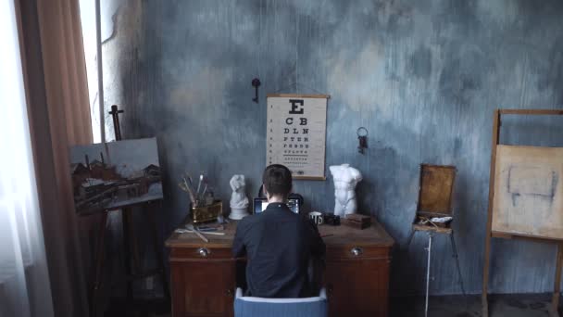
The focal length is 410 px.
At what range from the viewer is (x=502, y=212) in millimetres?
2709

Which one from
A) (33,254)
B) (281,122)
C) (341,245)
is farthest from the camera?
(281,122)

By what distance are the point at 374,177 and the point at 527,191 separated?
38.6 inches

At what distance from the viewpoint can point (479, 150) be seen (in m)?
2.98

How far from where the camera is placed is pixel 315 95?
2834 mm

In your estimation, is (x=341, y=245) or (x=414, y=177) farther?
(x=414, y=177)

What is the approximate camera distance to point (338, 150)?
291 centimetres

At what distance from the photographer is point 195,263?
92.1 inches

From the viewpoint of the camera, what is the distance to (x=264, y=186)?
77.3 inches

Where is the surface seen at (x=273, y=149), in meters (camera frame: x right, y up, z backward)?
(-0.06, 0.06, -2.86)

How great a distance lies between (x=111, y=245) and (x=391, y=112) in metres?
2.19

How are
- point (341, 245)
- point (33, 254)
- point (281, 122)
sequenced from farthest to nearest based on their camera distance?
1. point (281, 122)
2. point (341, 245)
3. point (33, 254)

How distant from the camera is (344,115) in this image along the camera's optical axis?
9.45 ft

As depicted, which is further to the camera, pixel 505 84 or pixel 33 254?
pixel 505 84

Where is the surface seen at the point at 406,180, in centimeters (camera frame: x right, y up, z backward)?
(91, -16, -298)

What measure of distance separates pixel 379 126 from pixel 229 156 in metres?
1.09

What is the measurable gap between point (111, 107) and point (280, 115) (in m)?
1.10

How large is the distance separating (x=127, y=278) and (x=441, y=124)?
7.85 ft

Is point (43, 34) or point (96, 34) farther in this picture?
point (96, 34)

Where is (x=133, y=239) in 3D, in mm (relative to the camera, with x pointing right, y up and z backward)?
(-954, -524, -2633)

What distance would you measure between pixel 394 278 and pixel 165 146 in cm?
194

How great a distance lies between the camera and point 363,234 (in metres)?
2.51

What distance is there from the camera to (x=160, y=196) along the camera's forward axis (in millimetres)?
2594
